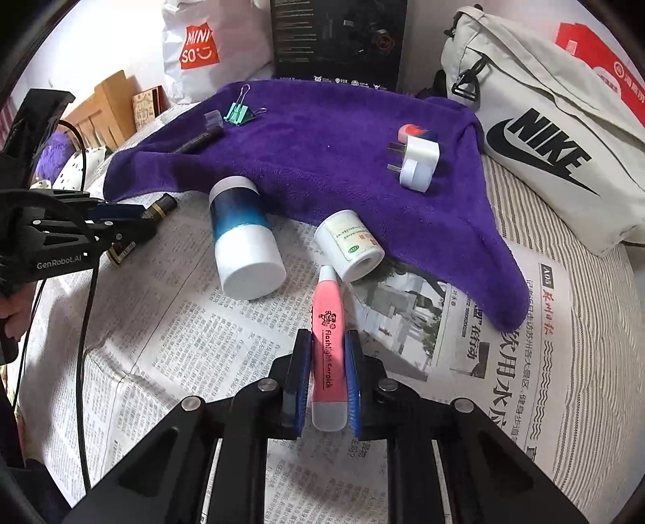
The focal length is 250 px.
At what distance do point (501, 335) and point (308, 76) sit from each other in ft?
1.421

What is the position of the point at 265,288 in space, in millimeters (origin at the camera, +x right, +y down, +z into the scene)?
(-34, 8, 133)

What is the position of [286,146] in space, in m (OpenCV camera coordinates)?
(-0.040, -0.124, 0.215)

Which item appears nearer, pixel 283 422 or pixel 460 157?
pixel 283 422

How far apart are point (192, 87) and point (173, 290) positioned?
402mm

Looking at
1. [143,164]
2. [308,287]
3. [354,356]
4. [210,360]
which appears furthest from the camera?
[143,164]

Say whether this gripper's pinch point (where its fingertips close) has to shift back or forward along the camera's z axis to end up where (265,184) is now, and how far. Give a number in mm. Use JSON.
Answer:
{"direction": "forward", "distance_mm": 20}

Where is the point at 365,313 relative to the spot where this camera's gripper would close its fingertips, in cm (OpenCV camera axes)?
(2.0, -1.4, 0.7)

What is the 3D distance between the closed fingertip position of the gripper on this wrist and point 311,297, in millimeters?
28

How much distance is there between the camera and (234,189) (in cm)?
13.9

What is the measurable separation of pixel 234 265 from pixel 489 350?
151 millimetres

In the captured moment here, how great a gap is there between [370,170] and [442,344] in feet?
0.484

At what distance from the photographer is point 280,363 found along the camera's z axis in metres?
0.094

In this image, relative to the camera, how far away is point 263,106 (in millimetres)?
274

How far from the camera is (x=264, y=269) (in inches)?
4.75

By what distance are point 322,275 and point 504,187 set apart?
0.221 meters

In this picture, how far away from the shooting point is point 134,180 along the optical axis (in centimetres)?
19.0

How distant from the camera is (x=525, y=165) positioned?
0.187 metres

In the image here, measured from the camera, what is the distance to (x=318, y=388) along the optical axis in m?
0.103

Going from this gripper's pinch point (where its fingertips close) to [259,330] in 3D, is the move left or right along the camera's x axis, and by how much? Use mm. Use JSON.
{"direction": "left", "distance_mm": 39}

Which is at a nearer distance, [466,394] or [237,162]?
[466,394]

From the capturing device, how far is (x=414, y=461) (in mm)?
44

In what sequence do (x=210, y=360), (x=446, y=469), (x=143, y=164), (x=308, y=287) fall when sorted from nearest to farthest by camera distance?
(x=446, y=469)
(x=210, y=360)
(x=308, y=287)
(x=143, y=164)

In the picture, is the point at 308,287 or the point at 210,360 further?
the point at 308,287

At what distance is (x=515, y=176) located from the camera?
0.713 ft

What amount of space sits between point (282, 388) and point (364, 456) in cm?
5.9

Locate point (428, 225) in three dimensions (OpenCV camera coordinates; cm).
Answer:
(5.5, -2.6, 12.6)
